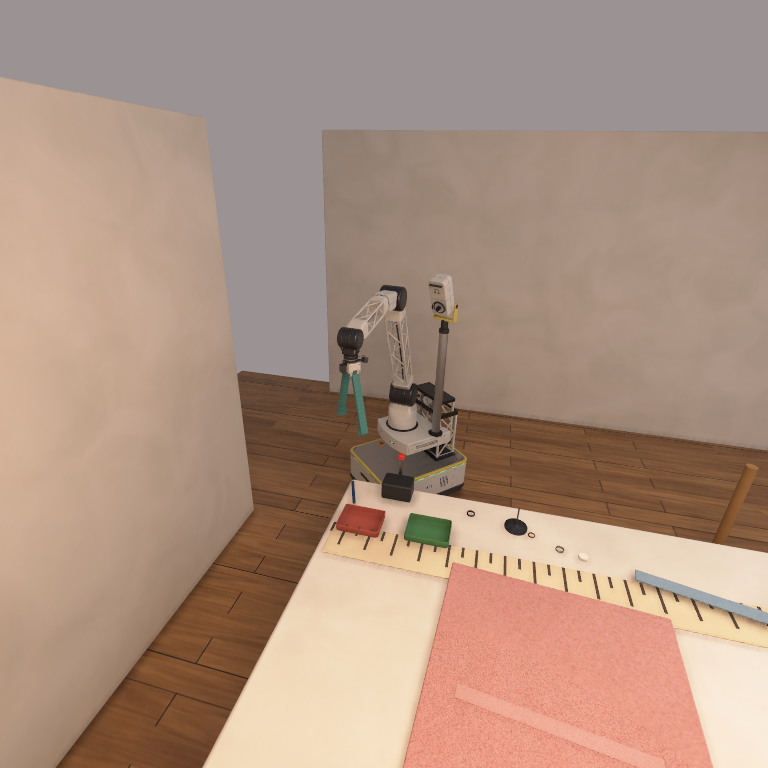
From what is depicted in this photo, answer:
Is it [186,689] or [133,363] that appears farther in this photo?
[186,689]

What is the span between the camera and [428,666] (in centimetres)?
126.8

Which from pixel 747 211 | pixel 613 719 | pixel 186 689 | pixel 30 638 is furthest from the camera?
pixel 747 211

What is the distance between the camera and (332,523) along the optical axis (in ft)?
5.90

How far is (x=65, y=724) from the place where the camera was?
1.65 meters

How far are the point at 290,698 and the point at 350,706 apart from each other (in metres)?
0.16

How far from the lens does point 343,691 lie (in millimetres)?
1215

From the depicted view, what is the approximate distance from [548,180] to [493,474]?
86.69 inches

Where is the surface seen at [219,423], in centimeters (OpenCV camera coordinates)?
(-87.5, 21.0, 239.2)

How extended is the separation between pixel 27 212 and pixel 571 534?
2.13 m

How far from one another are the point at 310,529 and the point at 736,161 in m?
3.68

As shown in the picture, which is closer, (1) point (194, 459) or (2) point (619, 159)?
(1) point (194, 459)

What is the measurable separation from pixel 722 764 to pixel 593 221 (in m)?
3.19

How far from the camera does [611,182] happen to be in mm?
3216

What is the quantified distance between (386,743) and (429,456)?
1.98m

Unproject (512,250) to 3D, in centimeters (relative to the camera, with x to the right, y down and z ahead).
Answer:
(101.8, -105.7, 356.1)

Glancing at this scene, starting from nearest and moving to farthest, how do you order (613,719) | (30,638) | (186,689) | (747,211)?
(613,719), (30,638), (186,689), (747,211)

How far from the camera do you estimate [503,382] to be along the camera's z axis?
4.02 metres

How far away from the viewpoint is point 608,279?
11.404 feet

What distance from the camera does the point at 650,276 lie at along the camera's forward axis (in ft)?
11.14

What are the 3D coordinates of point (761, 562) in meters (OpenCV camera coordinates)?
(1.399, 0.661, 1.666)

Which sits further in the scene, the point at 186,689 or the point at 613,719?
the point at 186,689

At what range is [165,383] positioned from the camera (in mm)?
1946
